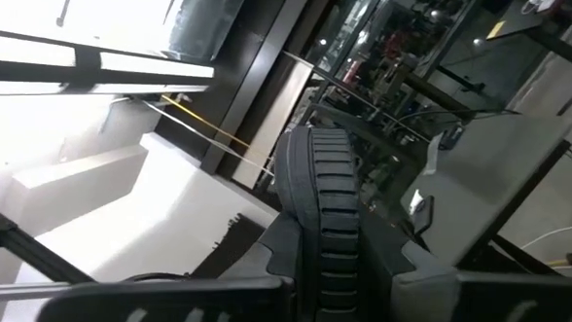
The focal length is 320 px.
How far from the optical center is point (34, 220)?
2.818 metres

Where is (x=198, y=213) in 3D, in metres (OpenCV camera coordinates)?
(-0.983, 0.595, 3.614)

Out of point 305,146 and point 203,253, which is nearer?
point 305,146

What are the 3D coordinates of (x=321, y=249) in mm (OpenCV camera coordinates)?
(9, 23, 82)

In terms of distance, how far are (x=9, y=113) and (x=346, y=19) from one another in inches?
120.13

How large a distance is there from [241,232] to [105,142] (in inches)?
66.77

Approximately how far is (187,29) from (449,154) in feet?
7.396

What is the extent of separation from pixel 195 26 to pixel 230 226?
2.077 m

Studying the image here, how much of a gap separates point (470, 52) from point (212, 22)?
2.688m

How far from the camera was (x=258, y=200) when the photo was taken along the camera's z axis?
3604mm

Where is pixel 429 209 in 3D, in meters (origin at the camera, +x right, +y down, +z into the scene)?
(0.472, 0.160, 1.021)

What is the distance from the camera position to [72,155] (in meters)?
2.941

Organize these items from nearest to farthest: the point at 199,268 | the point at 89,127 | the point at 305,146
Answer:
the point at 305,146
the point at 89,127
the point at 199,268

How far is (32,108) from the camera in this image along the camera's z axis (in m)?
2.238

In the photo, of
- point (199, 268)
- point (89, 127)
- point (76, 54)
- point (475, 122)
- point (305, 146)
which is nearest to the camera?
point (305, 146)

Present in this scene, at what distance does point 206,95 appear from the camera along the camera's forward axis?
3544 mm

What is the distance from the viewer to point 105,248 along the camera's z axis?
319.0cm

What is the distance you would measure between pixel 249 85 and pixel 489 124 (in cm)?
274.6

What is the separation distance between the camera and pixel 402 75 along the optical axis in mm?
1026

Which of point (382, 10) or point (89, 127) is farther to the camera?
point (382, 10)

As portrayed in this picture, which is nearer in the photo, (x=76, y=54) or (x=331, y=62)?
(x=76, y=54)

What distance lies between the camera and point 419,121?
133.69 inches

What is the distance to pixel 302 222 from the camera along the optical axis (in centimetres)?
8.6
